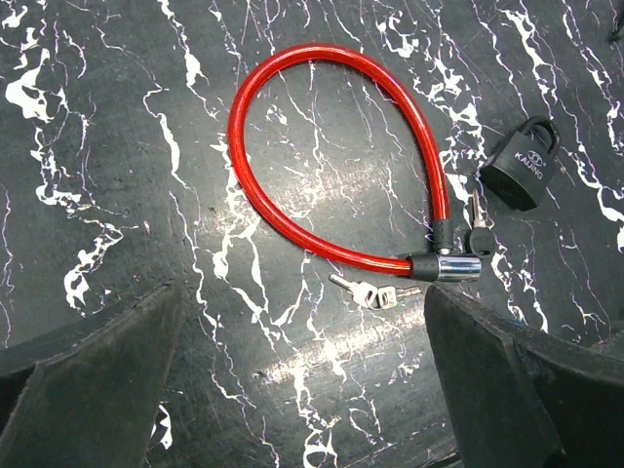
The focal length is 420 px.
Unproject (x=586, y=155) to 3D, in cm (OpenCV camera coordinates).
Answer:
(26.8, -7.7, 41.1)

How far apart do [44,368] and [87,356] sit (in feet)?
0.043

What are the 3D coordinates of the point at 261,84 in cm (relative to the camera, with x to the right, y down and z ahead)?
(-4.2, -12.4, 34.9)

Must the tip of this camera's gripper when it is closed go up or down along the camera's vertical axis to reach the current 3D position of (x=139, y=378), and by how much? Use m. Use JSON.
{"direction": "down", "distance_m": 0.020}

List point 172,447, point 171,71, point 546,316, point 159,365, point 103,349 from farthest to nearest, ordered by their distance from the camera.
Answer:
1. point 546,316
2. point 171,71
3. point 172,447
4. point 159,365
5. point 103,349

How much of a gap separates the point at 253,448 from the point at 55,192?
0.245 m

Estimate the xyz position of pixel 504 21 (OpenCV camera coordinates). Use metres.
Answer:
(0.188, -0.207, 0.411)

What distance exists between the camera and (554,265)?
1.276ft

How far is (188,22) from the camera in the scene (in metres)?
0.348

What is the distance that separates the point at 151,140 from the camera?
33.1 centimetres

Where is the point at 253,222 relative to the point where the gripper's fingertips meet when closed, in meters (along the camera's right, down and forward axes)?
(-0.044, -0.028, 0.189)

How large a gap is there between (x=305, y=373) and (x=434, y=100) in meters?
0.265

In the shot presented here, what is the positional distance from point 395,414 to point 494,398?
0.275 metres

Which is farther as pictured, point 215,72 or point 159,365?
point 215,72

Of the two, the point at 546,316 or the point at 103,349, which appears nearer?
the point at 103,349

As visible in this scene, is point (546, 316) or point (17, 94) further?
point (546, 316)

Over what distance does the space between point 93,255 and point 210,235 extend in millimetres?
87

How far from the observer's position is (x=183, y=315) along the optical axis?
32.0 centimetres

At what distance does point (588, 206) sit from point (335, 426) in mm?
314

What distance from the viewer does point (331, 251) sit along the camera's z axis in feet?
1.107

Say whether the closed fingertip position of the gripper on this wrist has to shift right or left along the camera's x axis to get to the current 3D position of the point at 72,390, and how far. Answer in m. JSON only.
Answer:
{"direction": "left", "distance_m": 0.042}

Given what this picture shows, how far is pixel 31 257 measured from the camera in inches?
11.94

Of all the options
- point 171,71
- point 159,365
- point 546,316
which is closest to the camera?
point 159,365

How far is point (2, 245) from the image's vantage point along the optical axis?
0.986 ft

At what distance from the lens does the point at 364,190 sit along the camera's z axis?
36.1 cm

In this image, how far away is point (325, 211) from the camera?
35.2cm

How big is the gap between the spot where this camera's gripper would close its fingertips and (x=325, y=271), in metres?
0.197
